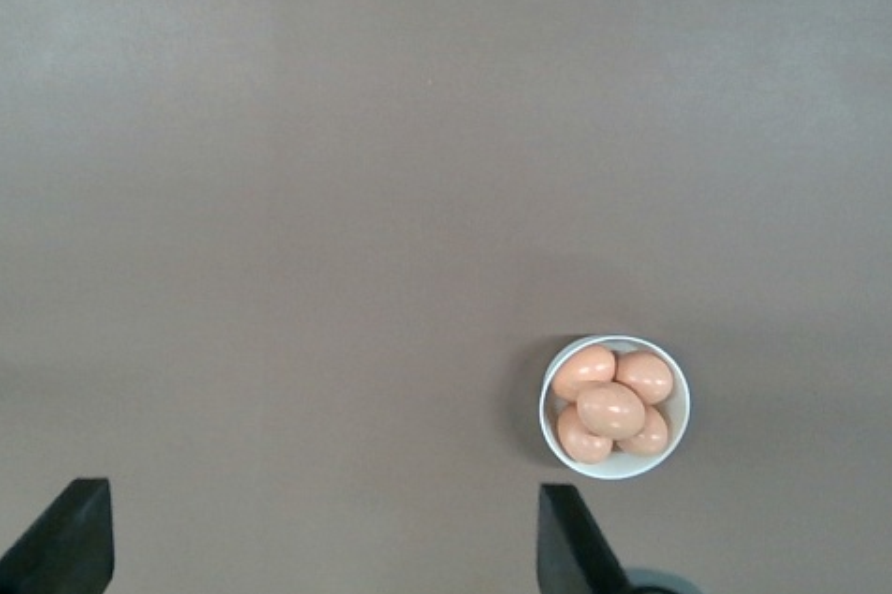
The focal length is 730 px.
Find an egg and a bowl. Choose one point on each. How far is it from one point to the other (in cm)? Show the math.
Egg: at (609, 405), depth ≈ 55.2 cm
Bowl: at (623, 465), depth ≈ 58.7 cm
Offset in the image plane ≈ 6.1 cm
Depth offset = 58.7 - 55.2 = 3.5 cm
Distance = sqrt(offset in the image plane^2 + depth offset^2) = sqrt(6.1^2 + 3.5^2) = 7.0 cm
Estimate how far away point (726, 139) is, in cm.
58.5
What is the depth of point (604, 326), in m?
0.61
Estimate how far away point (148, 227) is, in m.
0.61
